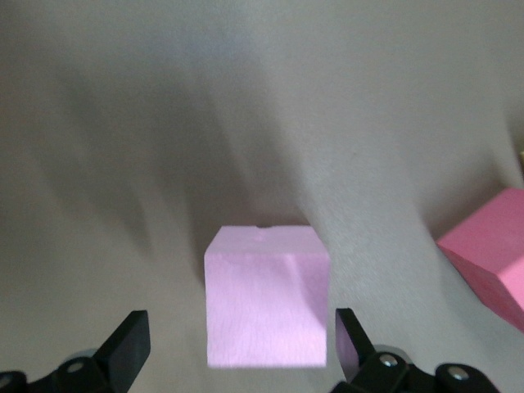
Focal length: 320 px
Input: Alignment to the pink block at (266, 273), two components please: lateral and vertical. Measure in millimeters. No need to be exact. Reply in plain English.
Output: Go 12 millimetres to the right and 25 millimetres up.
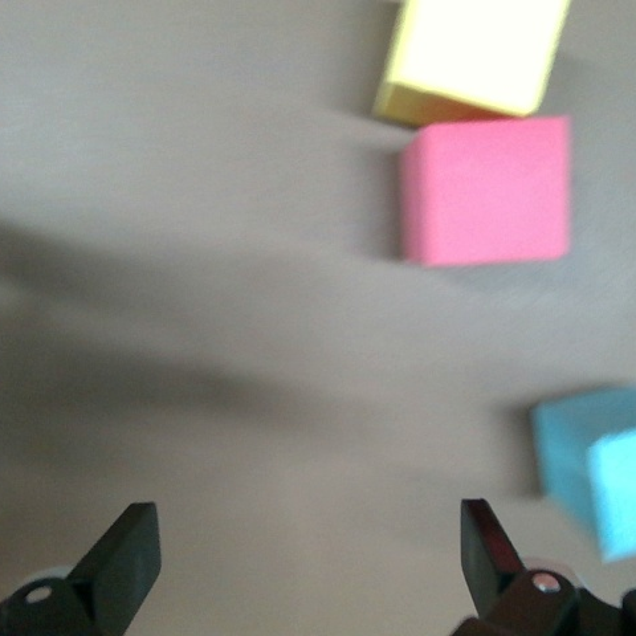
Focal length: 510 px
Input: Alignment to the pink block at (484, 186), two components please: lateral and vertical. Measure in millimeters. No need to be exact. Reply in plain English.
Output: Go 72 millimetres to the right and 111 millimetres up.
